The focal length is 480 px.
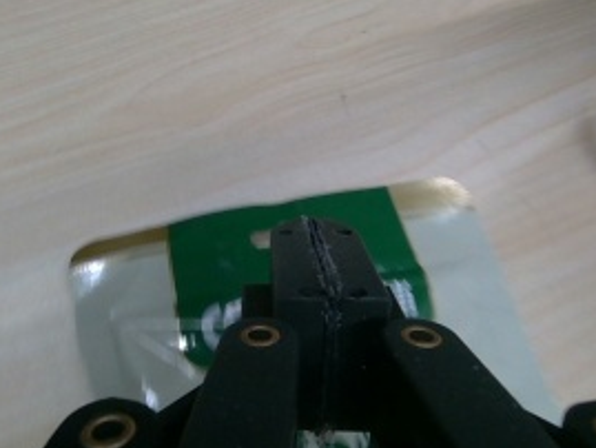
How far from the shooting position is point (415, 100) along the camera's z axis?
0.177 m

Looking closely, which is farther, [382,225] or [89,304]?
[382,225]

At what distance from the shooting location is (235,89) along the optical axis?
0.171 meters

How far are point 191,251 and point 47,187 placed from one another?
54mm

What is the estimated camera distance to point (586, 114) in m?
0.181

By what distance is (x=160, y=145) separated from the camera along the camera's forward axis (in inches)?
6.28

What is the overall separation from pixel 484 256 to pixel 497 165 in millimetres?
35

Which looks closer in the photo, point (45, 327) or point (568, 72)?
point (45, 327)

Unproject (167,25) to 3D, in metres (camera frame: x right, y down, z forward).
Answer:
(-0.050, -0.075, 0.180)

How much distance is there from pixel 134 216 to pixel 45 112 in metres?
0.051

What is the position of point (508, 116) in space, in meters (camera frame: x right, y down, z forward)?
(0.075, -0.039, 0.178)

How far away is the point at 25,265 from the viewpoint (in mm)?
139

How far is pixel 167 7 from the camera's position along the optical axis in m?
0.183

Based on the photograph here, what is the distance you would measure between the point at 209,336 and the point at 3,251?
0.244 ft

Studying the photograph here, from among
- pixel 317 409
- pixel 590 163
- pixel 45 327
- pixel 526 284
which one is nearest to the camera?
pixel 317 409

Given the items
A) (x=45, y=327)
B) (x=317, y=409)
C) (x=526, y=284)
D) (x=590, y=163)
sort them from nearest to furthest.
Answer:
(x=317, y=409)
(x=45, y=327)
(x=526, y=284)
(x=590, y=163)

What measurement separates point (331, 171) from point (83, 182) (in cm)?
8.1

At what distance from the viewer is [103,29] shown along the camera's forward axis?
0.176 m

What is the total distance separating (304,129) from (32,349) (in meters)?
0.109

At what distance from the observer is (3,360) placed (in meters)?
0.128

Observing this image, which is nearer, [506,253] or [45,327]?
[45,327]

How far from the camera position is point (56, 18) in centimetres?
17.6

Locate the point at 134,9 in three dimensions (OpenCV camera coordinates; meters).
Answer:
(-0.063, -0.082, 0.181)
